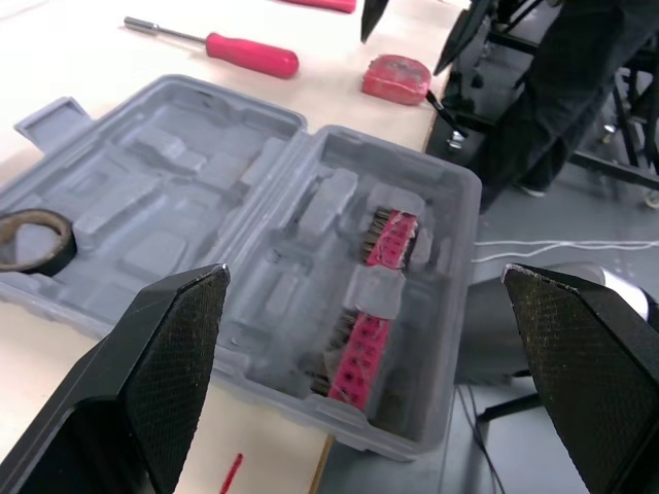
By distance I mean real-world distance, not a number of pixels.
Question: Quick check: how far is the point at (119,220) from the point at (177,199)?
Answer: About 35 millimetres

Question: What's the 3D distance the point at (367,251) to the point at (313,28)?
Answer: About 326 millimetres

Question: How far back from the lens is the point at (367,251)?
Answer: About 236 millimetres

